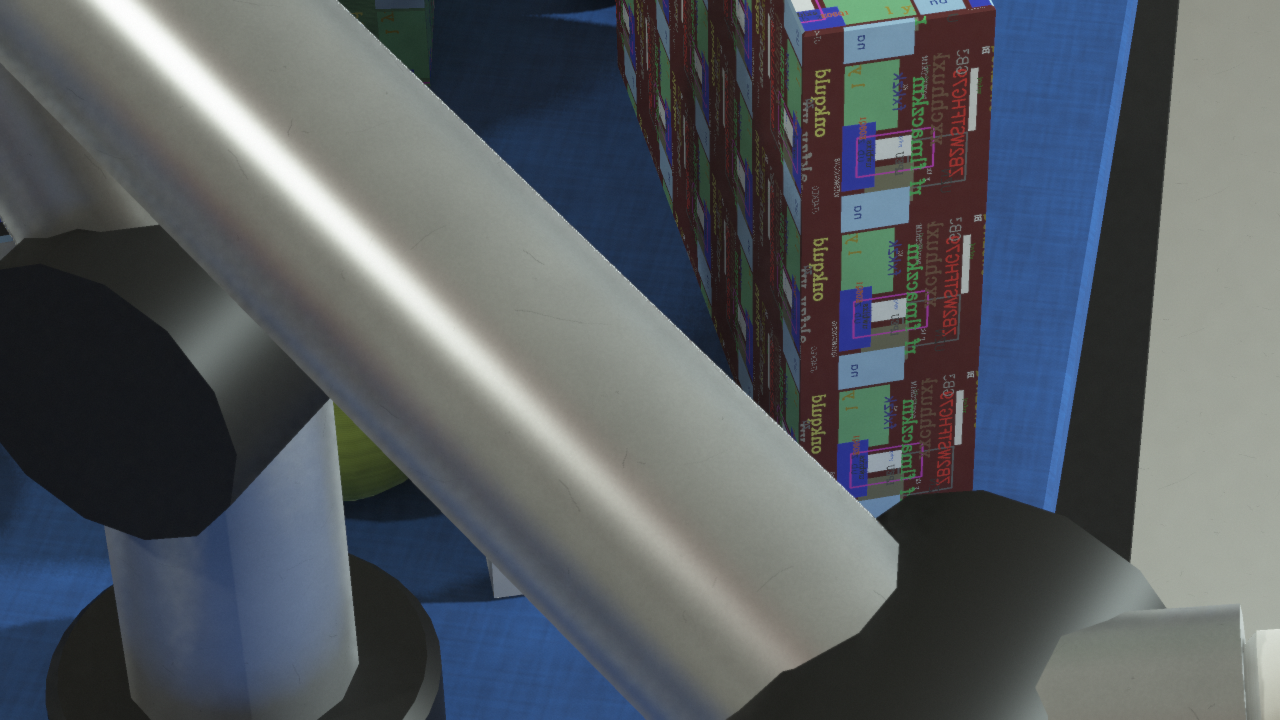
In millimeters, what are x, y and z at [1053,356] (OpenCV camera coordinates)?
(139, -1, 1216)

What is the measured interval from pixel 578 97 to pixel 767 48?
0.275 meters

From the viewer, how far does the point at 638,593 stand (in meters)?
0.781

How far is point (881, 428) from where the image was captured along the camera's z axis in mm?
1115

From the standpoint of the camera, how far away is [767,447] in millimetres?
795

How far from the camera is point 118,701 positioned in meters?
1.050

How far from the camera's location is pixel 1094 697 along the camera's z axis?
2.474 ft

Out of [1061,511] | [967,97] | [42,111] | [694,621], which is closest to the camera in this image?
[694,621]

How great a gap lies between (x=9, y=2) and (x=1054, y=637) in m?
0.289

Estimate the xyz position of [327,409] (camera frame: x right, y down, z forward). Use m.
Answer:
(-0.086, 0.014, 0.992)

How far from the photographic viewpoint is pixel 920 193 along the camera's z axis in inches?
41.74

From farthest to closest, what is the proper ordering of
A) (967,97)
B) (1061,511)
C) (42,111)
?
1. (1061,511)
2. (967,97)
3. (42,111)

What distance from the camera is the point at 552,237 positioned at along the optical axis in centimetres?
81.8

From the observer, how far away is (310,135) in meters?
0.821

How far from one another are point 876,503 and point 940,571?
35.8 centimetres

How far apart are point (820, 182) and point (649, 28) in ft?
0.765

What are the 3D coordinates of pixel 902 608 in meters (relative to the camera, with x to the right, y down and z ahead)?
(0.056, 0.053, 0.768)

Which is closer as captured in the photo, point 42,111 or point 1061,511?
point 42,111

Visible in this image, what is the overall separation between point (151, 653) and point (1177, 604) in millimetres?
1370

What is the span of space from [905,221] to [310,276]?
0.293m

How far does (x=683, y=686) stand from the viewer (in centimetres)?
78.0

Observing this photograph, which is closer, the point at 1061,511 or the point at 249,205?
the point at 249,205
